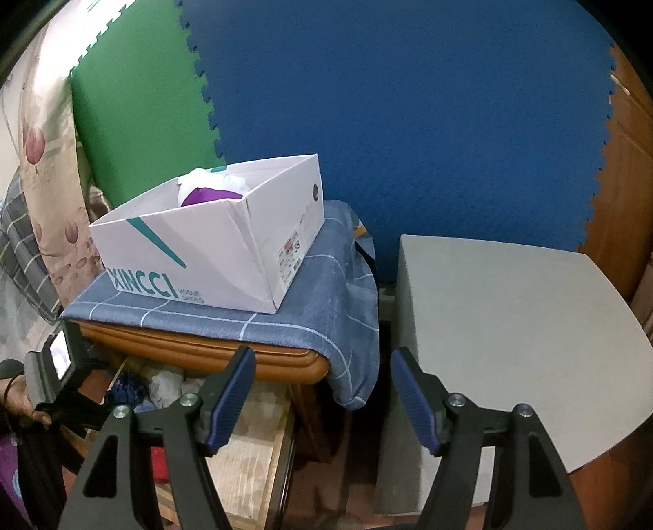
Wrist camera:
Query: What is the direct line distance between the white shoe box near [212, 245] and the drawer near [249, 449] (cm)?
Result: 30.7cm
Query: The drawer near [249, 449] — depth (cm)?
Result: 30.9cm
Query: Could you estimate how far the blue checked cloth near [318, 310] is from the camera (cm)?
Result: 23.4cm
